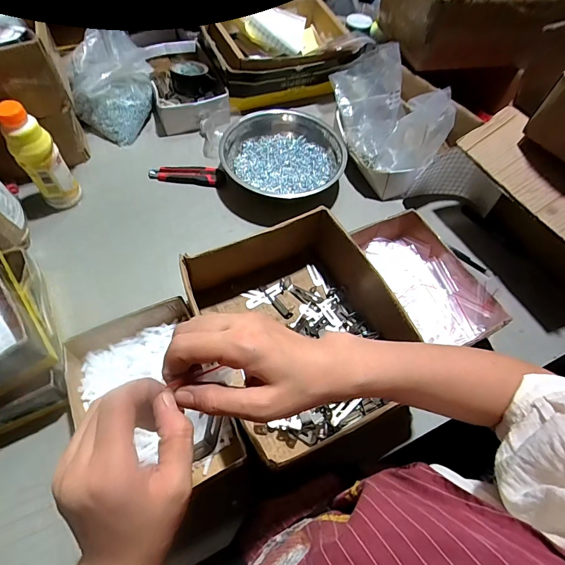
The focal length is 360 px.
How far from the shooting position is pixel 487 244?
2.360ft

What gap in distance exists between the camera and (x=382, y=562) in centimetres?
21.2

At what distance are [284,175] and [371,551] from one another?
658mm

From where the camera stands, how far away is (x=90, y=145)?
78.0cm

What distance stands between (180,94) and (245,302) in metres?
0.577

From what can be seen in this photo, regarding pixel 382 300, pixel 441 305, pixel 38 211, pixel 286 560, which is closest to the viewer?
pixel 286 560

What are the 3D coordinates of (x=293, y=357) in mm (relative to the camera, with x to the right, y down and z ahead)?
(8, 54, 261)

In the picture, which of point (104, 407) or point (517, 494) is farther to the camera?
point (517, 494)

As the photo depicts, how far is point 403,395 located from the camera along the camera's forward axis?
0.310 metres

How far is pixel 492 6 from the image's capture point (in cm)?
66.5

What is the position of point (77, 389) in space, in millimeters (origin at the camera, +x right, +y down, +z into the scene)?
(-274, 143, 486)

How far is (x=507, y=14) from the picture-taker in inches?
26.21

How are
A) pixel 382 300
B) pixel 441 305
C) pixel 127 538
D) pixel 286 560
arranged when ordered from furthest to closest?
1. pixel 441 305
2. pixel 382 300
3. pixel 286 560
4. pixel 127 538

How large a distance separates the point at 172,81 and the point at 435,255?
0.715 metres

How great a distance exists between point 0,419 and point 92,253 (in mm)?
314

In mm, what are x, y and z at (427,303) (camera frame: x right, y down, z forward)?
(239, 34, 596)

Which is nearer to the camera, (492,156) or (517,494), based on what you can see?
(517,494)

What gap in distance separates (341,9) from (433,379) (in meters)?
1.040

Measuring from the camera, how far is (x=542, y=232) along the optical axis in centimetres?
57.9

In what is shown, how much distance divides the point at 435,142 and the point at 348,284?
32.9 centimetres

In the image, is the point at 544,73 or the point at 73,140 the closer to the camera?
the point at 544,73

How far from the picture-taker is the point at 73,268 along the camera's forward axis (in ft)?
2.137

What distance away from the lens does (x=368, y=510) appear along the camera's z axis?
24.2 centimetres
